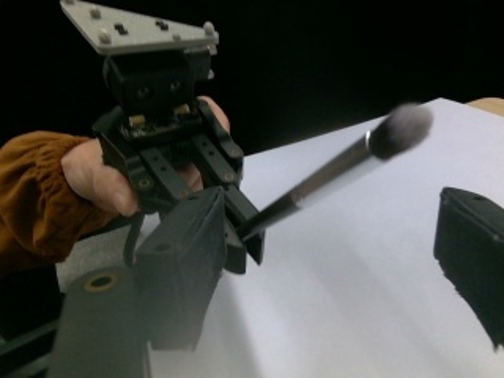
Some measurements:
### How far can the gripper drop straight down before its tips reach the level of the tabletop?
about 6 in

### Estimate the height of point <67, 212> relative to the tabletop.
about 4 in

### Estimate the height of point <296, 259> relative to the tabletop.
about 0 in

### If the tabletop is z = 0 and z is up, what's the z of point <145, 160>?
about 6 in

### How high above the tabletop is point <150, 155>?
about 6 in

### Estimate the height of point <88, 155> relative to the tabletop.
about 5 in

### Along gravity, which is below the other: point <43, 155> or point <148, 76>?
point <43, 155>

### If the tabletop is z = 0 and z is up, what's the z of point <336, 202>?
about 0 in

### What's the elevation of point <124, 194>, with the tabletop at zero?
about 5 in

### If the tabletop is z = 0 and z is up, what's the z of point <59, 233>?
about 3 in

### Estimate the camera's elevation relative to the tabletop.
about 8 in

